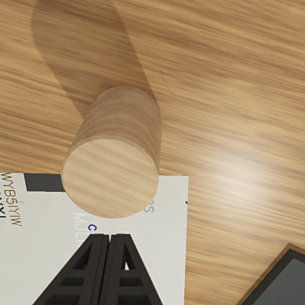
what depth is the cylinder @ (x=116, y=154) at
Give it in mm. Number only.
152
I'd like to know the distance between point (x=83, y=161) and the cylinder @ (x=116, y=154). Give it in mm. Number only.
13
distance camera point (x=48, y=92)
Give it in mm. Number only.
206
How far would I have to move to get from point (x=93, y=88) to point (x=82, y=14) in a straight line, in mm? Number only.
37
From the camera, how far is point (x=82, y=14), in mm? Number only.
186
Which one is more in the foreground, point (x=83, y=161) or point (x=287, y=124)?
point (x=83, y=161)
